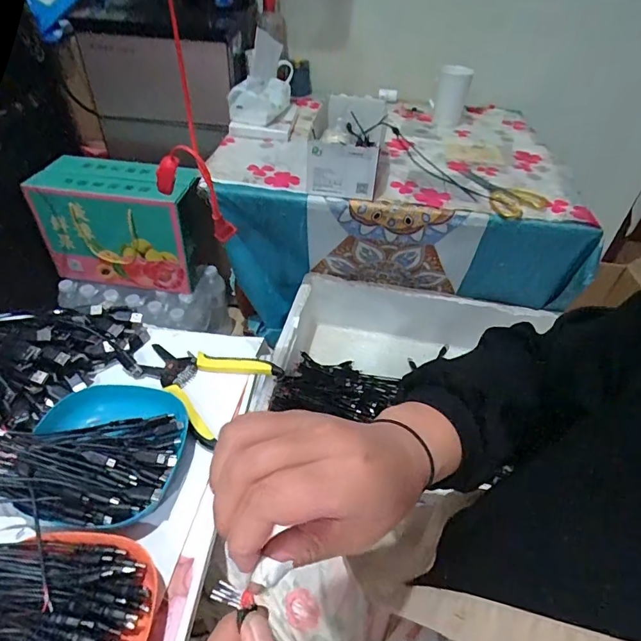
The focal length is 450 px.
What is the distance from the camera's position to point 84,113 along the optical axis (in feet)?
3.19

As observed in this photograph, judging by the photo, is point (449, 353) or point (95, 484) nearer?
point (95, 484)

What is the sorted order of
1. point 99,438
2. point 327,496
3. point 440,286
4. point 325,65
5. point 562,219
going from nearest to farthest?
point 327,496, point 99,438, point 562,219, point 440,286, point 325,65

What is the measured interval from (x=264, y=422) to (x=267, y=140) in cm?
80.6

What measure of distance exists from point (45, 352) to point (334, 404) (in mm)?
435

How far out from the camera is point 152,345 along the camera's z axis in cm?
53.1

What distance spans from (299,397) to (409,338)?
376 mm

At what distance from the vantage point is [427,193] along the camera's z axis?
2.653ft

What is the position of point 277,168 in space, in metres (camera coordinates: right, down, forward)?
(-0.081, -0.289, 0.844)

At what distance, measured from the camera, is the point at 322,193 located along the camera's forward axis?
77.4cm

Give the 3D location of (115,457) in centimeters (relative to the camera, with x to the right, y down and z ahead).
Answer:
(-18.4, 12.3, 39.8)

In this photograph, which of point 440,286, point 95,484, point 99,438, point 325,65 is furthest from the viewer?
point 325,65

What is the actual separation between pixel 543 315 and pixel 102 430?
833mm

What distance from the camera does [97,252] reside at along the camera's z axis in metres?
0.96

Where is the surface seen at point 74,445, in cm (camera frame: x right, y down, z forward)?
(-22.1, 11.2, 39.9)

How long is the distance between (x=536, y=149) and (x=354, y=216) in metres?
0.52

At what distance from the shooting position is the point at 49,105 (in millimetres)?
924

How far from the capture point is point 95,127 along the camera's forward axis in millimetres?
991

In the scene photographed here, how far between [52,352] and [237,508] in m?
0.36

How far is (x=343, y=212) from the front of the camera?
77.6 centimetres

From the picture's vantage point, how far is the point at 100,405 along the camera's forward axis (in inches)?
17.59

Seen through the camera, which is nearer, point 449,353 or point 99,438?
point 99,438

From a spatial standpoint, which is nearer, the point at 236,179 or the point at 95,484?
the point at 95,484
